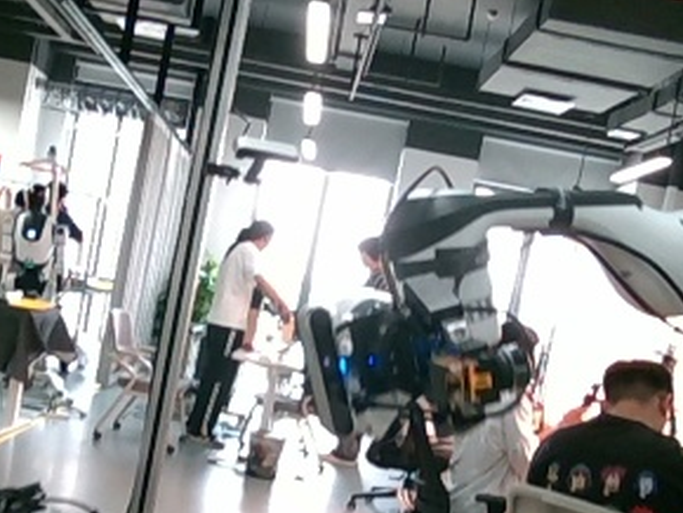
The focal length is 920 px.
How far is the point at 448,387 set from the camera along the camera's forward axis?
0.766 meters

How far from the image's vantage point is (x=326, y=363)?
79.5cm

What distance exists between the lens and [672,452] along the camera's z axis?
2584 millimetres

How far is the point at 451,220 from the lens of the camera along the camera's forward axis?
2.688ft

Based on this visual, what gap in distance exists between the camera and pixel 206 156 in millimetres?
1604

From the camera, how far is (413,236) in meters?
0.819

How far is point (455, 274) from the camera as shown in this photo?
2.662 ft

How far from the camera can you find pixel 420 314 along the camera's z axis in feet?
2.593
